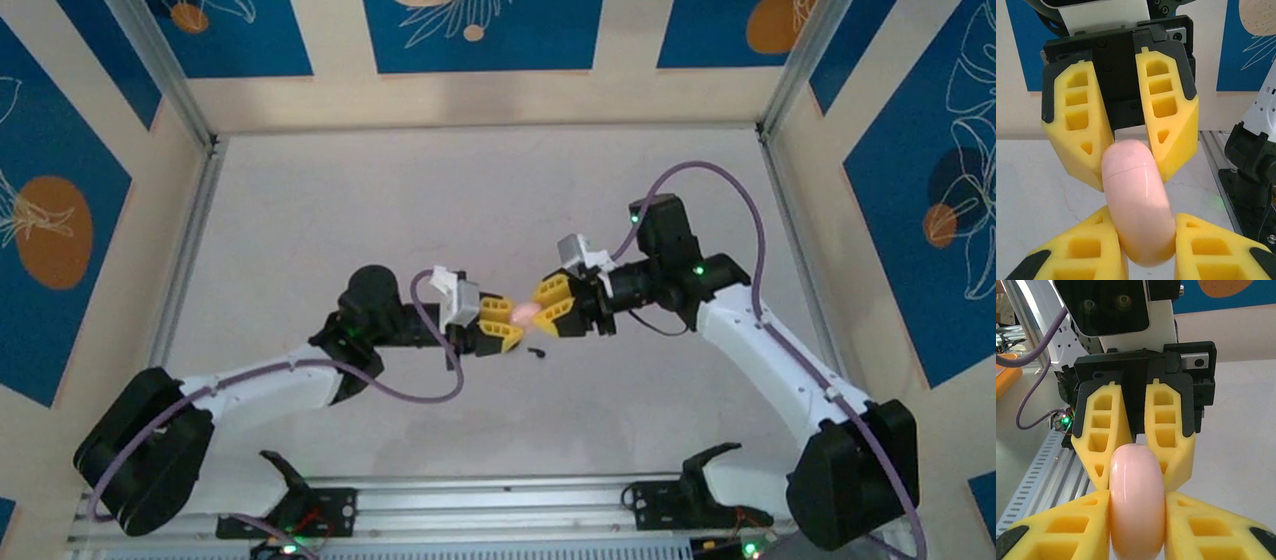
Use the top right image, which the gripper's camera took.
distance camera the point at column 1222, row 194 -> 44.4cm.
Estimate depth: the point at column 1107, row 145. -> 10.7cm.
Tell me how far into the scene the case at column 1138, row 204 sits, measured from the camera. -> 6.9cm.
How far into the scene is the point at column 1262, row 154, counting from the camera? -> 32.6cm.
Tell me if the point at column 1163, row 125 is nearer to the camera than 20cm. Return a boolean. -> True
